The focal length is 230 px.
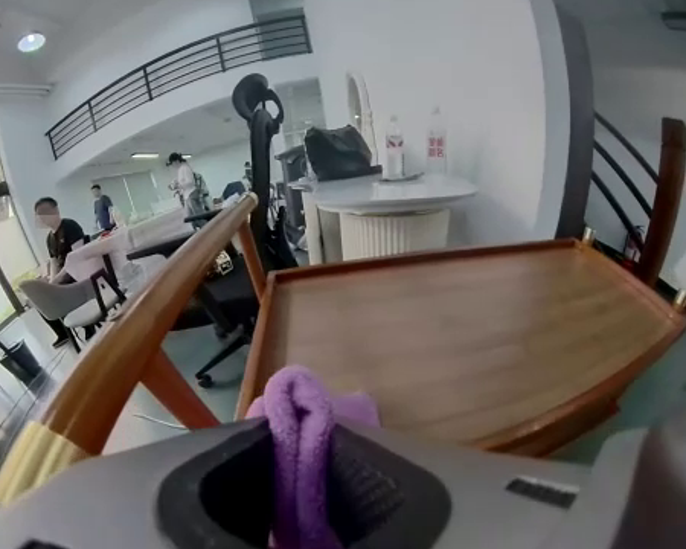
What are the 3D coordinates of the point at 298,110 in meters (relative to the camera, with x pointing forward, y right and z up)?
(3.925, -0.718, 3.138)

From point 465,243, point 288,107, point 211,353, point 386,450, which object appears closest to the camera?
point 386,450

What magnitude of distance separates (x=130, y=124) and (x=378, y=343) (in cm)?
529.8

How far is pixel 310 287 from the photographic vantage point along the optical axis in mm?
326

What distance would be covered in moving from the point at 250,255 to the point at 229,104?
462.9 centimetres

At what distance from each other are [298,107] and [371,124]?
3224 mm

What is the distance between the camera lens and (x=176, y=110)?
290.2 cm

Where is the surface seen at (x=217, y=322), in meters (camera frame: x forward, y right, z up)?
(0.655, -0.403, -0.150)

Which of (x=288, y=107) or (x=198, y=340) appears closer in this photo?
(x=198, y=340)

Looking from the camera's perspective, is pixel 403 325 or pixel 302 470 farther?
pixel 403 325

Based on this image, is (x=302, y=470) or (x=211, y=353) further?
(x=211, y=353)

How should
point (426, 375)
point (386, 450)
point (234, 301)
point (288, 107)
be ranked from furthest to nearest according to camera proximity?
point (288, 107), point (234, 301), point (426, 375), point (386, 450)

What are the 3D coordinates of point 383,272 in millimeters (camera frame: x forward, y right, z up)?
(349, 60, 4)

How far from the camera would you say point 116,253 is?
3.562 feet

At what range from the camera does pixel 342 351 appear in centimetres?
21.8

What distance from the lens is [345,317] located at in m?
0.264

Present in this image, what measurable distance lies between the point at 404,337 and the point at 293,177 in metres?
2.609

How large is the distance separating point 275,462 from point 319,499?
28 mm

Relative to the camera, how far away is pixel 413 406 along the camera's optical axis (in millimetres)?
164

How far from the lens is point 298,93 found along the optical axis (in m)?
3.714

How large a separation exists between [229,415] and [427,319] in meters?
0.882

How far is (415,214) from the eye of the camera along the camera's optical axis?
1.569 ft

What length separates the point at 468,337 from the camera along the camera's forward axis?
224mm
